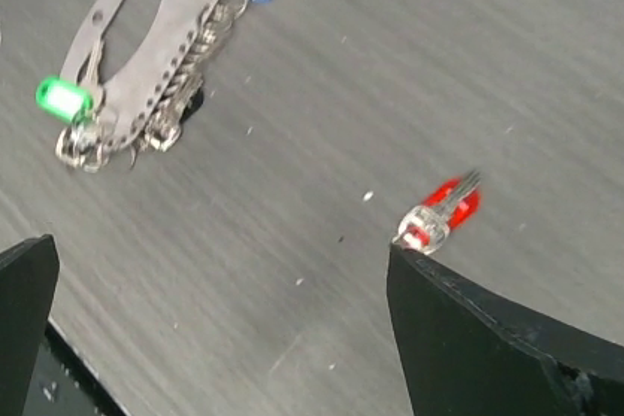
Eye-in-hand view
Q1. Suppose a half-photo thumbnail must exclude the green tag at [58, 97]. Which half, right or left, should it show?
A1. right

Q2. If the camera turned toward the green tag at [58, 97] and badly overshot, from which edge of the view would the green tag at [58, 97] leave, left or right?
A2. right

